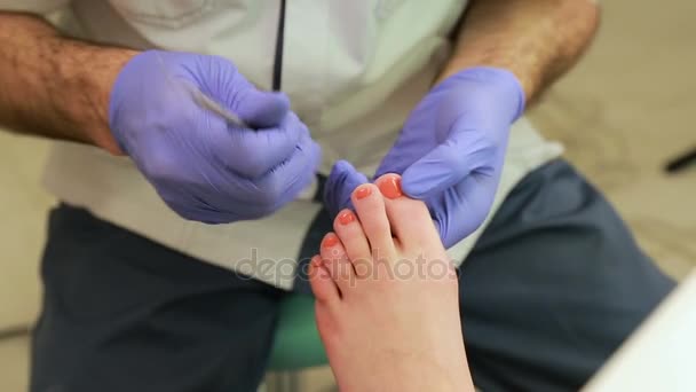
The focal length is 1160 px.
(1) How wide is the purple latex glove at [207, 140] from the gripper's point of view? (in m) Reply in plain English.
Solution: I'd say 0.094 metres.
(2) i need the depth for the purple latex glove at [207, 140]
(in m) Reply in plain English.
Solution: The depth is 0.725 metres.
